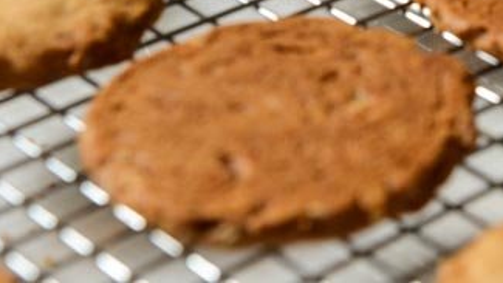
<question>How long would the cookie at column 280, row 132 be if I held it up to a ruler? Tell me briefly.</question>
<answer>About 69 millimetres.</answer>
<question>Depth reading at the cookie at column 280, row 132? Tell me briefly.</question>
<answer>About 408 millimetres.</answer>
